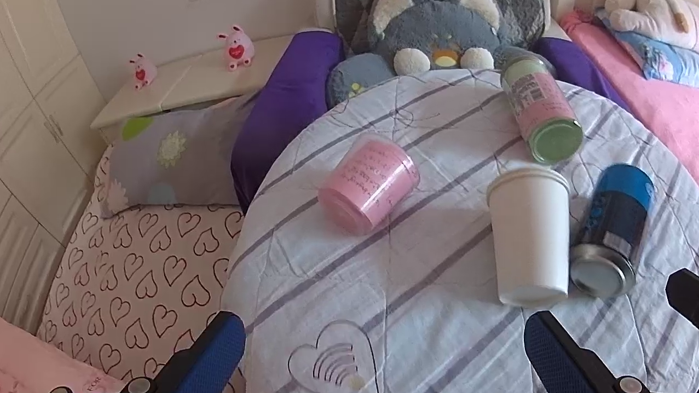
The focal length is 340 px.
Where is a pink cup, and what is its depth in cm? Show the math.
Location: (376, 174)
Edges: (342, 160), (392, 208)
Span in the image = sqrt((392 - 342)**2 + (208 - 160)**2) = 69 px
Real span ~ 5.7 cm
Distance = focal length * real span / span in the image = 340 * 5.7 / 69 = 28.1 cm
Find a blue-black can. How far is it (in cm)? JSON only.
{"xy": [604, 255], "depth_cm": 20.5}
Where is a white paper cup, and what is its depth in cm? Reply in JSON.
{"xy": [527, 201], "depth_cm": 23.0}
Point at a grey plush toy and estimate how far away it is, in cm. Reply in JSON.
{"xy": [418, 33], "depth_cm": 80.1}
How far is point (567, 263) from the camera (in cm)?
21.7
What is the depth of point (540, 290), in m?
0.21
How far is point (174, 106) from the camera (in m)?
0.98
